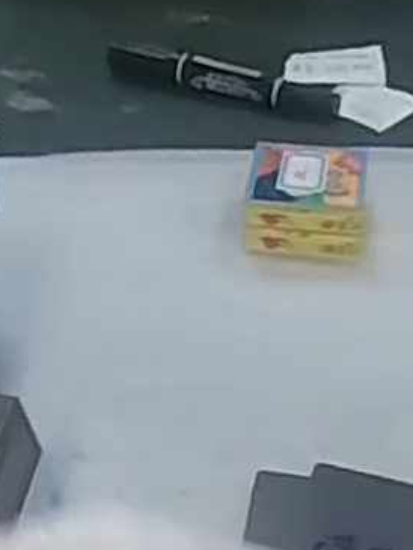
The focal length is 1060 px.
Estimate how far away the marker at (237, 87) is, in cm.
63.1
